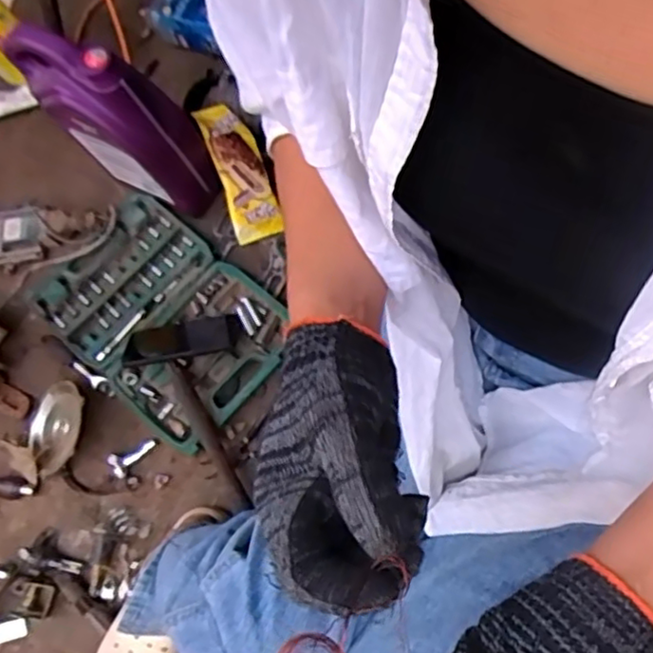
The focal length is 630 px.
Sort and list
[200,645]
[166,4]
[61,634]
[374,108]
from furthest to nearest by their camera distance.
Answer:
[166,4], [61,634], [200,645], [374,108]

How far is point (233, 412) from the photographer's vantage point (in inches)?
36.44

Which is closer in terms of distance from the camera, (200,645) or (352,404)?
(352,404)

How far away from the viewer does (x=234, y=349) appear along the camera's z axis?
950 mm

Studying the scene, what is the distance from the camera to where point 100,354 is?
3.256 ft

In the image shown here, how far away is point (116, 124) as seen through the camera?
3.031 ft

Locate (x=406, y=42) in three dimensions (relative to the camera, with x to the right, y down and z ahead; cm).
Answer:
(3.2, -10.7, 23.9)

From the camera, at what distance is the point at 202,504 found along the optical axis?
2.981ft

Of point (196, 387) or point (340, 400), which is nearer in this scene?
point (340, 400)

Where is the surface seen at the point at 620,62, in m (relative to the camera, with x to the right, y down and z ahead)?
(0.094, -0.084, 0.187)

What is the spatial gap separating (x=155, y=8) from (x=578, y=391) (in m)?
1.06

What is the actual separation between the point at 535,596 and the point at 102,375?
81.8 centimetres

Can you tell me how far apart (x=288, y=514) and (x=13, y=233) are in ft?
3.16

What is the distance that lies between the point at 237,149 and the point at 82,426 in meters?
0.46

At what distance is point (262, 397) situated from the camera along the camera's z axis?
37.23 inches

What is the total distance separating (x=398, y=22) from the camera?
9.33 inches

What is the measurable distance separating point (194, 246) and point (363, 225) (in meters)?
0.73

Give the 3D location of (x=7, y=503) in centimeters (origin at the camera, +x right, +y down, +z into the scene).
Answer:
(-41.5, 24.1, 94.3)

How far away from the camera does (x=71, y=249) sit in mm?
1081

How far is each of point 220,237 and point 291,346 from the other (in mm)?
758

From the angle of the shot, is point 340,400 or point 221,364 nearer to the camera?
point 340,400

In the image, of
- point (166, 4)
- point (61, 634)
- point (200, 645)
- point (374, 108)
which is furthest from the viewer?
point (166, 4)

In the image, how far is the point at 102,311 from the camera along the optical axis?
1026 millimetres
